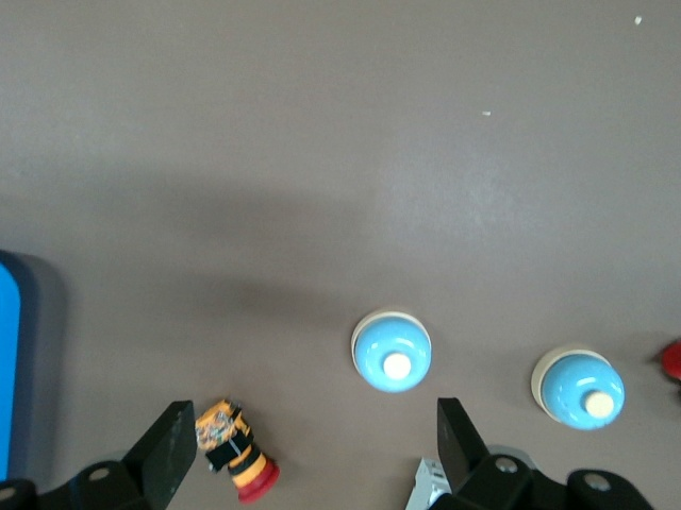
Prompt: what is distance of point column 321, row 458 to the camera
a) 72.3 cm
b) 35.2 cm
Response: b)

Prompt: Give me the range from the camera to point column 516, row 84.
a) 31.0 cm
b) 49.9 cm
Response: a)

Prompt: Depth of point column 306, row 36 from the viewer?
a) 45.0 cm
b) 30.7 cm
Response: b)

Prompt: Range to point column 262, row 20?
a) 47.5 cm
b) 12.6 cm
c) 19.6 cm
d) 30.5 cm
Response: d)

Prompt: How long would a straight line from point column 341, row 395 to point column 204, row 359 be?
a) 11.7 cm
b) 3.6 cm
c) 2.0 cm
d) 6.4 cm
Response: a)

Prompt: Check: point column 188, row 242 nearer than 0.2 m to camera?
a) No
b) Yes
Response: a)

